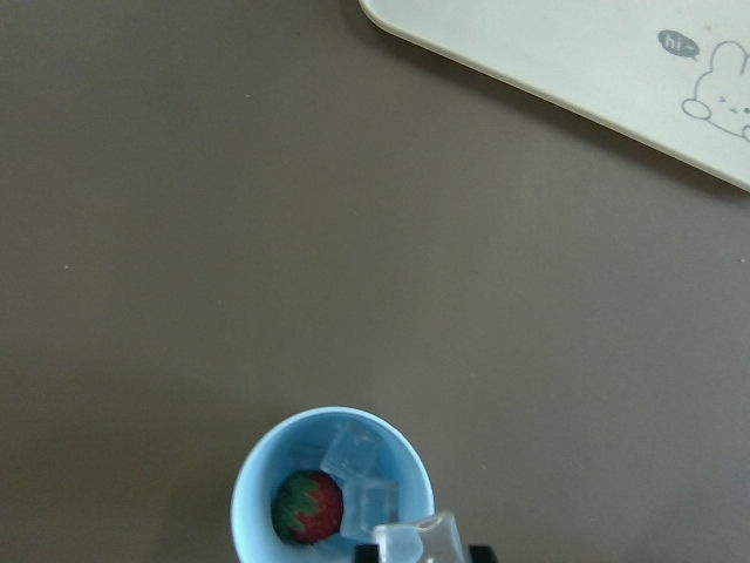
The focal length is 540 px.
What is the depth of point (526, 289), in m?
0.29
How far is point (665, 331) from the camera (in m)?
0.29
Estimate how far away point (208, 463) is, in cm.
26.4
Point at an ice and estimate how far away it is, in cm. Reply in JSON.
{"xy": [430, 540], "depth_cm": 15.1}
